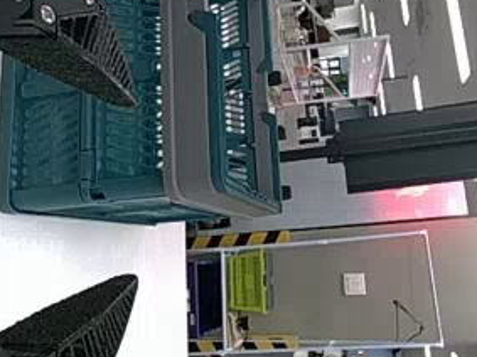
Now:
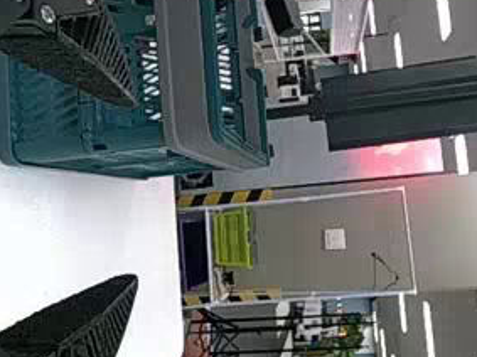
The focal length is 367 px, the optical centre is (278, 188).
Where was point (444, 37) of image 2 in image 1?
[463, 80]
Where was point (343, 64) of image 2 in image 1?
[362, 106]
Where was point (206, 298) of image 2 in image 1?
[219, 344]
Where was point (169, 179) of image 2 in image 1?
[179, 224]
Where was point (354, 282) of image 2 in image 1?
[376, 331]
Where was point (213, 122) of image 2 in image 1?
[216, 170]
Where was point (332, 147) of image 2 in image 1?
[351, 189]
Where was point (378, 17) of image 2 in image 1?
[396, 61]
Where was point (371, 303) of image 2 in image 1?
[395, 355]
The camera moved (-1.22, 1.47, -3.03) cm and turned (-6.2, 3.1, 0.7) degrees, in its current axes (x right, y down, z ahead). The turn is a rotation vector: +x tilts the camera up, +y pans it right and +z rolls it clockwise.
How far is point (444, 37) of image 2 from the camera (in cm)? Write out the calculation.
Match in image 1: (463, 80)
Lens distortion: small
Without the rotation = (463, 80) rotated by (6.2, -3.1, -0.7) degrees = (444, 36)
Parallax in y = 36 - 37 = -1 px, too small to triangulate
Estimated depth ~ 415.4 cm
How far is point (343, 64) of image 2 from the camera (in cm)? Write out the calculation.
Match in image 1: (362, 106)
Lens distortion: small
Without the rotation = (362, 106) rotated by (6.2, -3.1, -0.7) degrees = (342, 63)
Parallax in x = 342 - 343 = -1 px, too small to triangulate
Estimated depth ~ 532.2 cm
